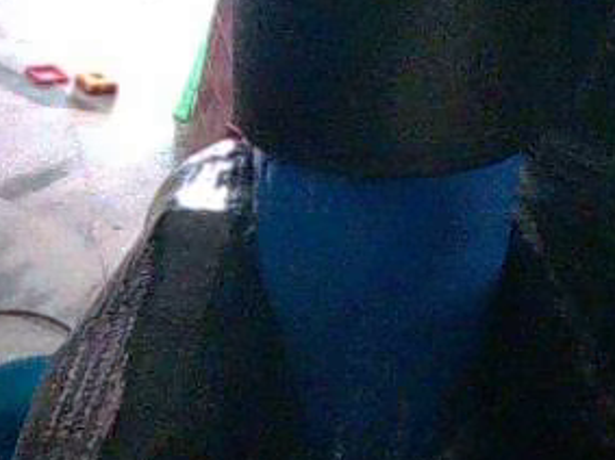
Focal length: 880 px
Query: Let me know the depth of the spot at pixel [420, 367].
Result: 73 mm from the camera.
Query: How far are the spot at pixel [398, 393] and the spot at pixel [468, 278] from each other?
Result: I get 12 mm.
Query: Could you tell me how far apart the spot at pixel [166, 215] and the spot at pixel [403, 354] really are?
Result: Roughly 22 mm in a straight line.
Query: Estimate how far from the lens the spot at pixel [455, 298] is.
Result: Around 69 mm.
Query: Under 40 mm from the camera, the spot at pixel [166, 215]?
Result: no
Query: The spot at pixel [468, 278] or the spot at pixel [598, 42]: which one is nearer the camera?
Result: The spot at pixel [468, 278] is nearer the lens.
